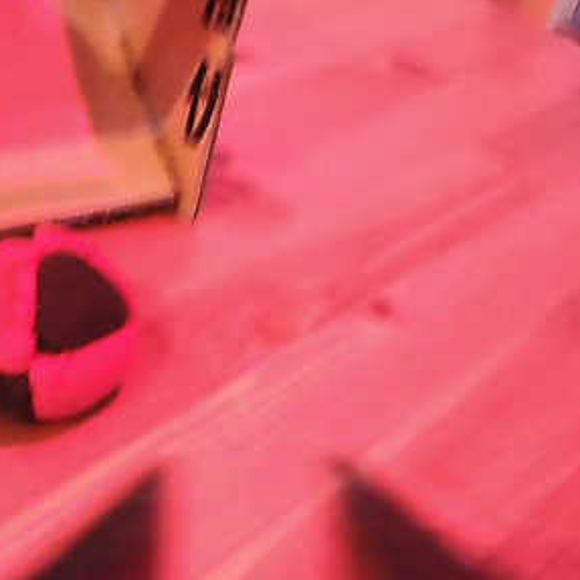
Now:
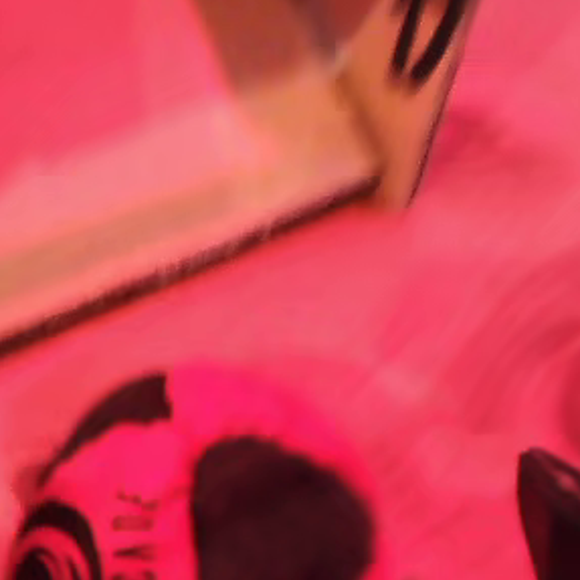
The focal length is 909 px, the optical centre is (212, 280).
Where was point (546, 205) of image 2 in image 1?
[275, 230]
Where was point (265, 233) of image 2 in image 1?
[106, 216]
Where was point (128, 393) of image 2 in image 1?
[16, 235]
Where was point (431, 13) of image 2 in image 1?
[202, 102]
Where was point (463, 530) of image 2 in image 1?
[189, 361]
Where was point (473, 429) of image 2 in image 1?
[206, 321]
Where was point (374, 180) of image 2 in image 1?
[175, 200]
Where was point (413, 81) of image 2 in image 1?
[194, 140]
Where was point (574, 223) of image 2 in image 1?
[289, 241]
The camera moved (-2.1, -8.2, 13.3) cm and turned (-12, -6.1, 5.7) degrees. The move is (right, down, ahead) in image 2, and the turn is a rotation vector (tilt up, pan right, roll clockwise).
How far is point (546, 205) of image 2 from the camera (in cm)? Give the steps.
Same point in image 1: (275, 230)
Lens distortion: small
Without the rotation = (275, 230) rotated by (12, 6.1, -5.7) degrees = (362, 21)
Disparity in x = 362 − 546 = -184 px
Pixels from centre = 362 − 212 = 150 px
Depth = (focal length × move right − pixels from centre × move ahead) / disparity = (909 × (-2.1) − 150 × 13.3) / (-184) = (-1908.9 − 1995) / (-184) = -3903.9 / (-184) = 21.2 cm
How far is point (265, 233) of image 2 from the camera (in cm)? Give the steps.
Same point in image 1: (106, 216)
Lens distortion: small
Without the rotation = (106, 216) rotated by (12, 6.1, -5.7) degrees = (186, 27)
Disparity in y = 27 − 233 = -206 px
Pixels from centre = 27 − 280 = -253 px
Depth = (focal length × move down − pixels from centre × move ahead) / disparity = (909 × (-8.2) − (-253) × 13.3) / (-206) = (-7453.8 − (-3364.9)) / (-206) = -4088.9 / (-206) = 19.8 cm
